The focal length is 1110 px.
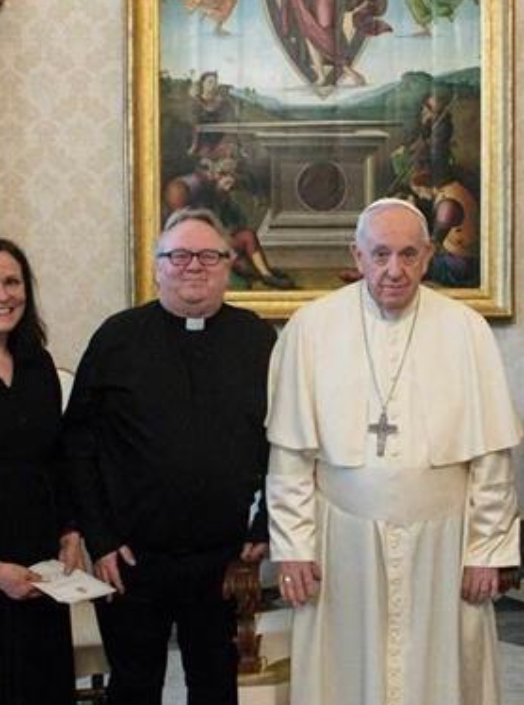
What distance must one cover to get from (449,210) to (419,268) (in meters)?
3.46

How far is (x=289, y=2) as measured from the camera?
6.26m

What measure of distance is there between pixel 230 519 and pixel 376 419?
0.50m

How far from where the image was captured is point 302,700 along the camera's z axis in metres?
2.96

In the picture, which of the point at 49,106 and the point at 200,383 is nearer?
the point at 200,383

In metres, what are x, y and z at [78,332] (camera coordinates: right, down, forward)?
(-1.05, -0.11, 6.39)

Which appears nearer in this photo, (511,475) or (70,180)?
(511,475)

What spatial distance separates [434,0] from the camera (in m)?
6.24

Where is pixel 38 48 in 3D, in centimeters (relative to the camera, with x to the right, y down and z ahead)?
(-126, -171, 627)

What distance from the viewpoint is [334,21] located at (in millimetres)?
6274

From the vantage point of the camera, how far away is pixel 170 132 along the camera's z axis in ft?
20.5

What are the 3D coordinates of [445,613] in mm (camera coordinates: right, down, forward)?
(484, 687, 2892)

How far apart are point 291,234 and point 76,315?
131cm

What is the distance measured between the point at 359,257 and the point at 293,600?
93cm

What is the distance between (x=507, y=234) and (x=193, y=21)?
7.05 ft

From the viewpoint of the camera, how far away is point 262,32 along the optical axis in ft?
20.6

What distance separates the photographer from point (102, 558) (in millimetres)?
3059

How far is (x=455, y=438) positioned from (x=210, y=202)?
3.60 m

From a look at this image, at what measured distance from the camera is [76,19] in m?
6.27

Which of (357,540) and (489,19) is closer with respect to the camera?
(357,540)

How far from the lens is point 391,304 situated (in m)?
2.92
